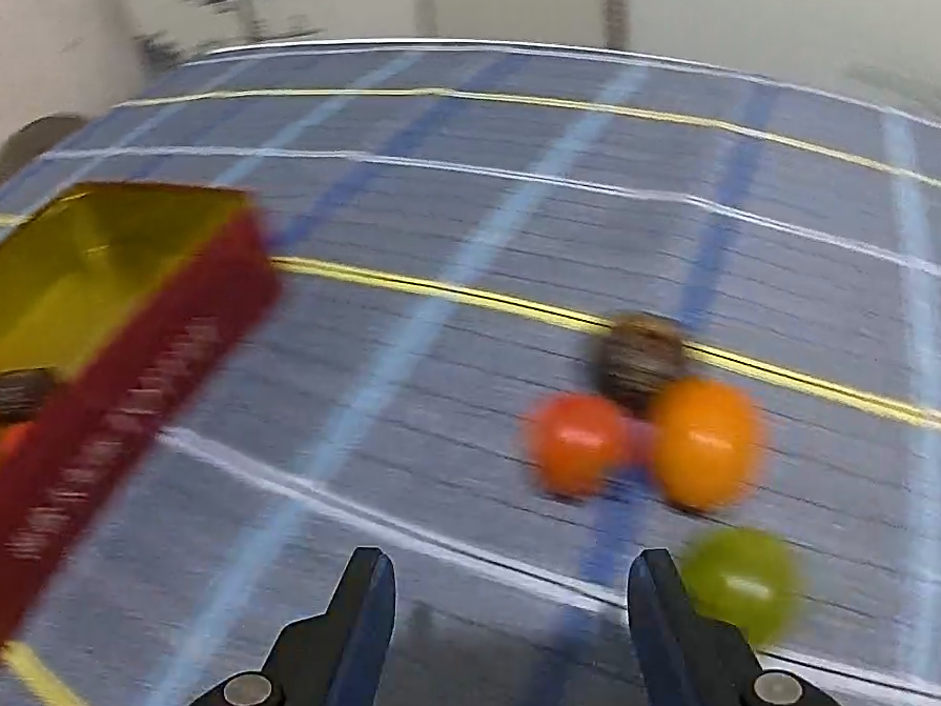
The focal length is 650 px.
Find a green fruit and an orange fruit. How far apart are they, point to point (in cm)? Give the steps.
Green fruit: at (743, 579), depth: about 14.4 cm
Orange fruit: at (709, 431), depth: about 17.7 cm
Difference in the image plane: about 3.4 cm
Depth difference = 17.7 - 14.4 = 3.3 cm
Straight-line distance = sqrt(difference in the image plane^2 + depth difference^2) = sqrt(3.4^2 + 3.3^2) = 4.7 cm
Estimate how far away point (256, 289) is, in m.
0.266
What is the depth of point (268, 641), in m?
0.174
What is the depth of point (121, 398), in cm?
20.9
